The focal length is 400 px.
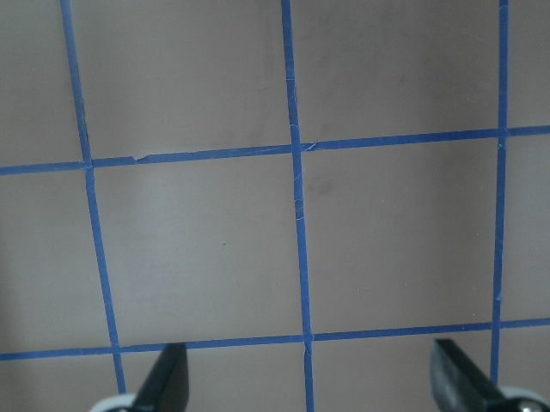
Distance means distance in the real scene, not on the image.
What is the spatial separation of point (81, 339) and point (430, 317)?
44.2 centimetres

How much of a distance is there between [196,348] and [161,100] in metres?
0.31

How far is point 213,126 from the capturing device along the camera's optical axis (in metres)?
0.46

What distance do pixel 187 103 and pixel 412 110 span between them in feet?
0.84

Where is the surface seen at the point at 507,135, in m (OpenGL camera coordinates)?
(0.265, 0.082, -0.459)

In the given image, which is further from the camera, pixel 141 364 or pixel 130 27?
pixel 141 364

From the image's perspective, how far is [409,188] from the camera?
471mm

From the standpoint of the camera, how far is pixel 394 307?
49.6 centimetres

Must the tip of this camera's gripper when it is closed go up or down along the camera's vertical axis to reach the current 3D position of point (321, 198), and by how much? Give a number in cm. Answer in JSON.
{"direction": "up", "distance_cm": 6.6}

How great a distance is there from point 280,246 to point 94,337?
10.41 inches

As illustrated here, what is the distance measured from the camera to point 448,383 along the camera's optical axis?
0.424ft

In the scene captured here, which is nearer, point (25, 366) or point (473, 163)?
point (473, 163)

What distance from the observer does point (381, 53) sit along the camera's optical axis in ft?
1.46

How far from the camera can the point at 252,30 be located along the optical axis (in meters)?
0.44

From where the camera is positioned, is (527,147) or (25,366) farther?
(25,366)

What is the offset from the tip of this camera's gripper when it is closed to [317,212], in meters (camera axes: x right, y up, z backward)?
(0.037, 0.050, -0.316)

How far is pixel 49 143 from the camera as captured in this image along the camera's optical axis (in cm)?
46.5

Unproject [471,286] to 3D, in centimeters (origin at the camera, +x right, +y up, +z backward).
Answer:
(23.9, -9.9, -49.1)

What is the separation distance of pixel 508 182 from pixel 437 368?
0.40 m

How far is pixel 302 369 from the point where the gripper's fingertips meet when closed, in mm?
384

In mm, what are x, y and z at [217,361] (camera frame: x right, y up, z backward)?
(-75, -200, -512)

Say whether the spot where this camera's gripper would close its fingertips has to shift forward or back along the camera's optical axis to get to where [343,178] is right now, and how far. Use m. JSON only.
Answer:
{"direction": "forward", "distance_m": 0.309}

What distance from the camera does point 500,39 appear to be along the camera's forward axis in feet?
1.45

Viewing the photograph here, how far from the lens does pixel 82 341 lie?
0.51 m

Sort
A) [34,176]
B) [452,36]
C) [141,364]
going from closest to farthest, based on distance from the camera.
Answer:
[452,36], [34,176], [141,364]

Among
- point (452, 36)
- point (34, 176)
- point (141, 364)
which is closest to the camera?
point (452, 36)

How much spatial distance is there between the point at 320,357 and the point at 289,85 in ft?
1.11
